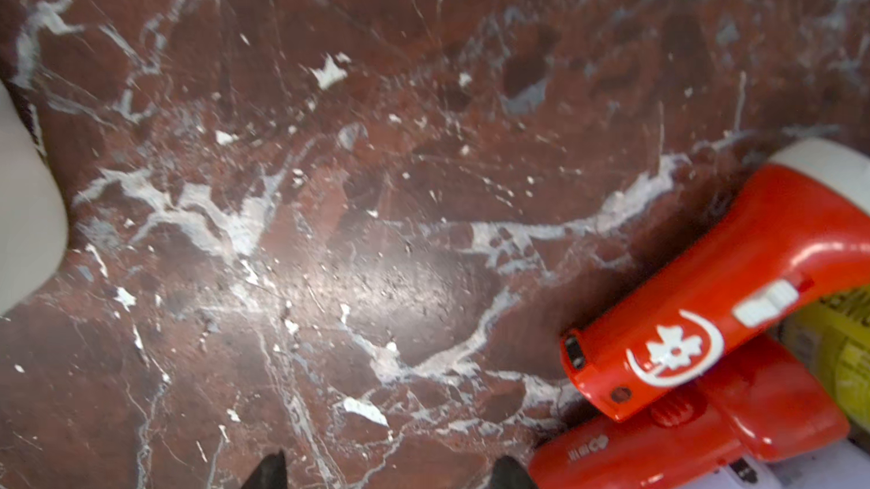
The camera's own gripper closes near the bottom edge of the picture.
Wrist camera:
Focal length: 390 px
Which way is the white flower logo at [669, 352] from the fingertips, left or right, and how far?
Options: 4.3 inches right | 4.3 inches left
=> 4.3 inches right
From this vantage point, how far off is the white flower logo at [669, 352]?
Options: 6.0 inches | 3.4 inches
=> 6.0 inches
